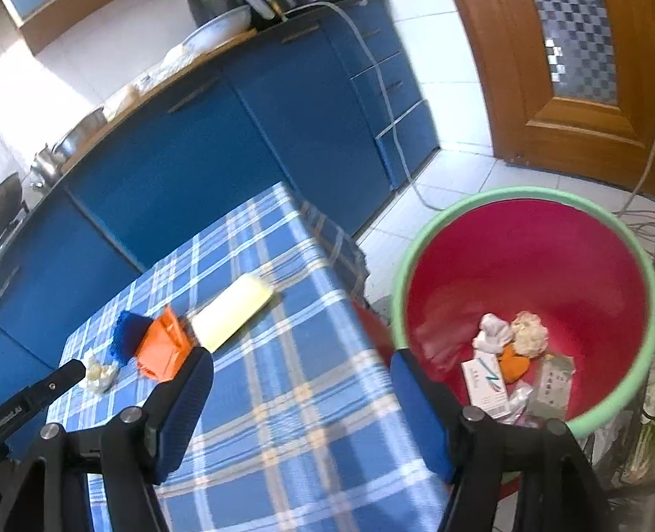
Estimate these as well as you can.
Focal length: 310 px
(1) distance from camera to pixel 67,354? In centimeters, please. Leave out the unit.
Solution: 43.4
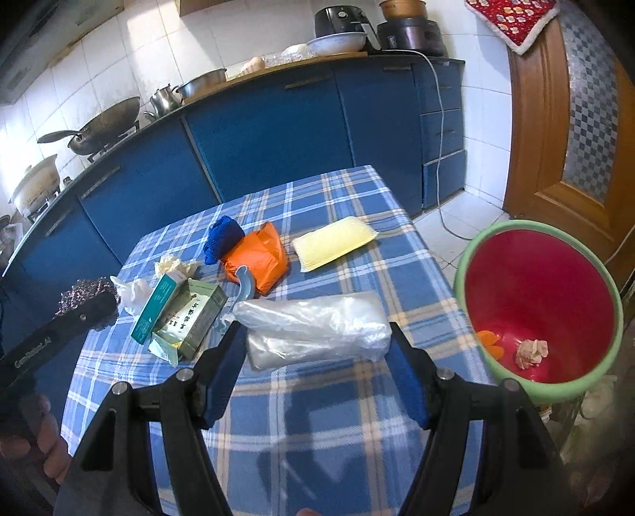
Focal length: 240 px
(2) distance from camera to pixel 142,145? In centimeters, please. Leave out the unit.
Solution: 46.2
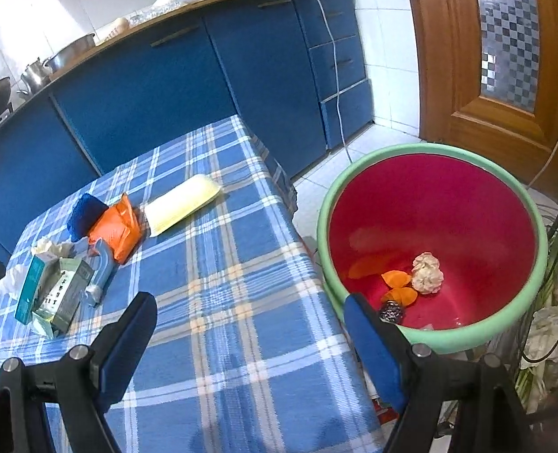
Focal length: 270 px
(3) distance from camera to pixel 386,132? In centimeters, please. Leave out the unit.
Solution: 128.4
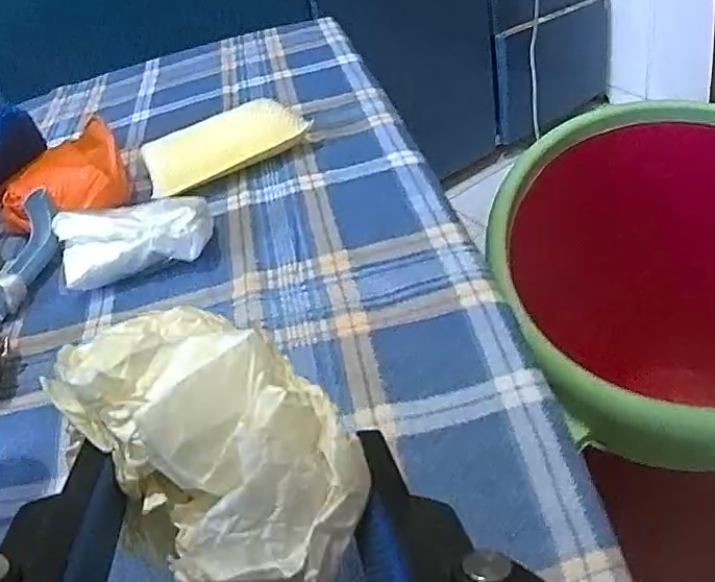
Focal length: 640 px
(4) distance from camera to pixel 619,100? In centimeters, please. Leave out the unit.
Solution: 142.0
